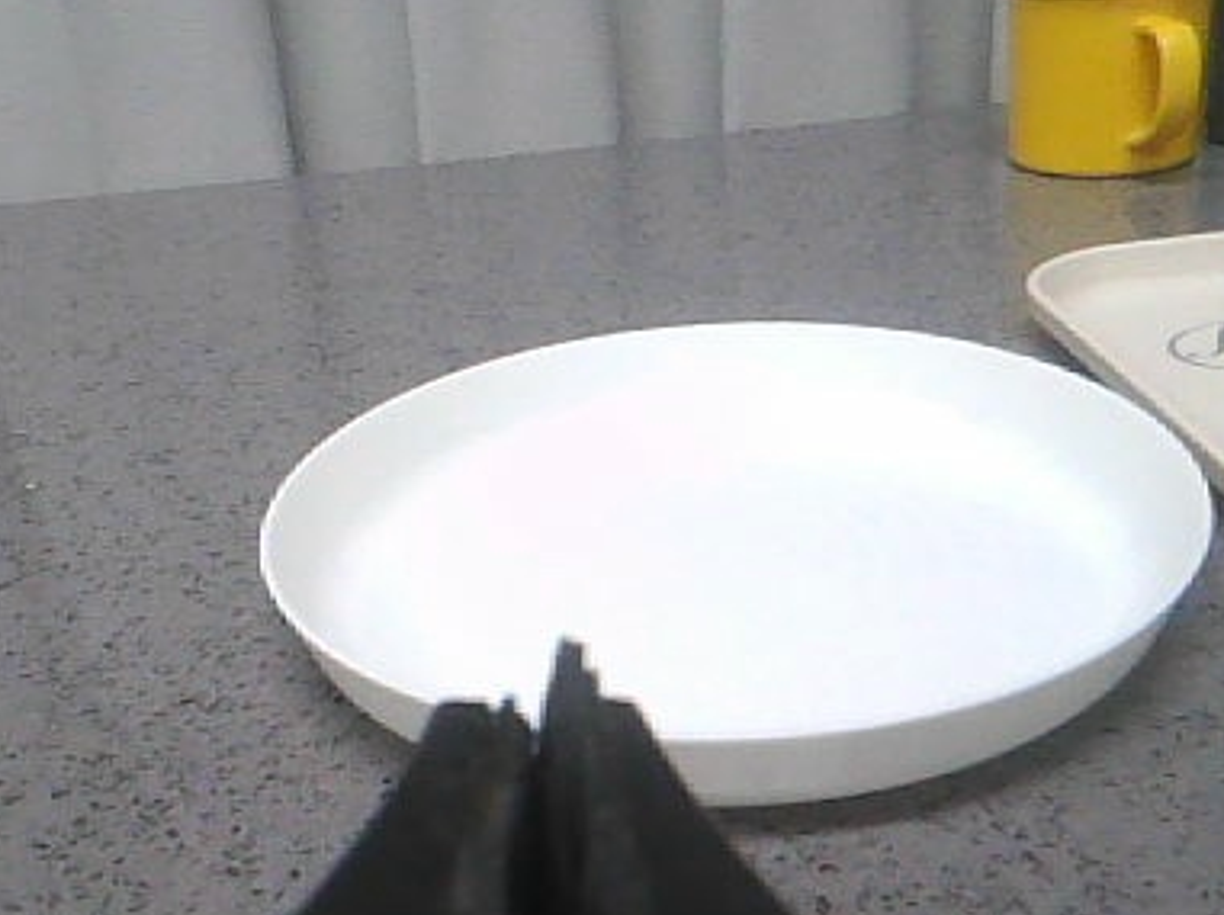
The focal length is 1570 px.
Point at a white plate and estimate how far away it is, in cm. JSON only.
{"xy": [856, 557], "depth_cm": 33.2}
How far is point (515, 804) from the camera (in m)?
0.103
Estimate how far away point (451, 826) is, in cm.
9.7
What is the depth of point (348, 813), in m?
0.265
